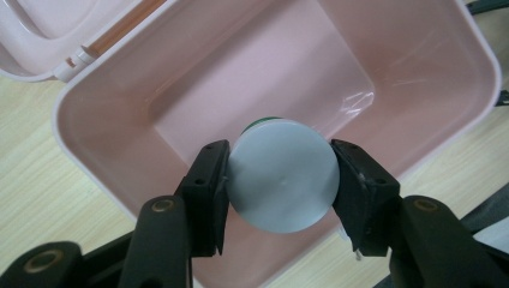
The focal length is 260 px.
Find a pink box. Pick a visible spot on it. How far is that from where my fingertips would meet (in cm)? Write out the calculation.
Where the fingertips would meet: at (276, 161), depth ~ 11.4 cm
Pink box: at (375, 70), depth ~ 25.3 cm
Forward = object depth - fingertip depth = 25.3 - 11.4 = 13.9 cm
Right of the fingertips ~ 10.8 cm
Down from the fingertips ~ -8.0 cm
Straight-line distance = sqrt(forward**2 + right**2 + down**2) = sqrt(13.9**2 + 10.8**2 + (-8.0)**2) = 19.3 cm
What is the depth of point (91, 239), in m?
0.275
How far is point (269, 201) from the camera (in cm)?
8.9
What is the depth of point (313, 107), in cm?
27.0
